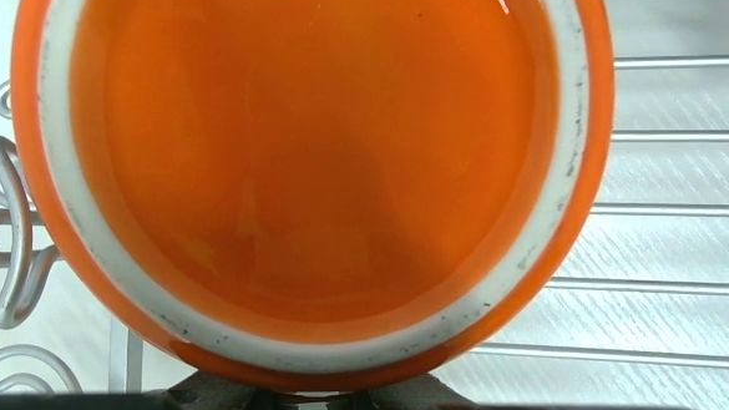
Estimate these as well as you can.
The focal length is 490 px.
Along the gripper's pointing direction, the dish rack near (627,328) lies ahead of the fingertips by 0.013 metres.
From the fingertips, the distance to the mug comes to 0.068 metres.
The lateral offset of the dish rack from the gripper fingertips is 0.120 metres to the right.
